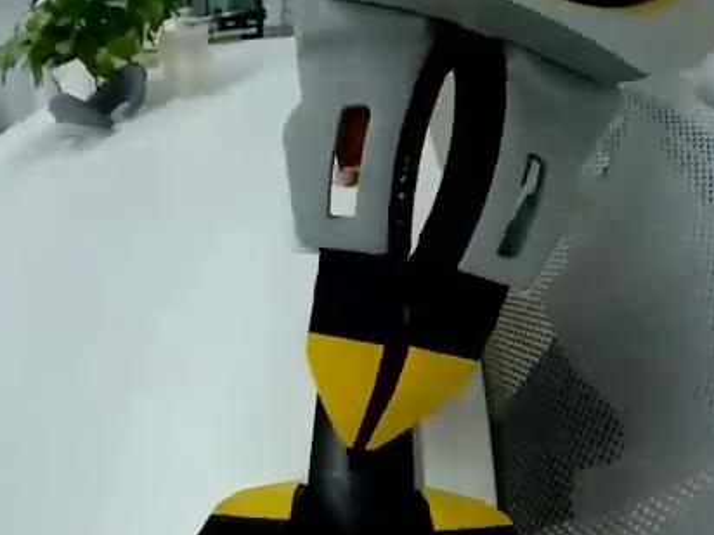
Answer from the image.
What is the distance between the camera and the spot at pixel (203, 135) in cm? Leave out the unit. 39.0
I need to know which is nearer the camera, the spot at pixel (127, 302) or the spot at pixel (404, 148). spot at pixel (404, 148)
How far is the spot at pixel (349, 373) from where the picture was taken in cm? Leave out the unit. 11.2
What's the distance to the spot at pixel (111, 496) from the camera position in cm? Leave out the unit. 10.7
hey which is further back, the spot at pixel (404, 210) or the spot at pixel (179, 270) spot at pixel (179, 270)
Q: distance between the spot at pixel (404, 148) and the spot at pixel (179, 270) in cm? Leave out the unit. 17.5
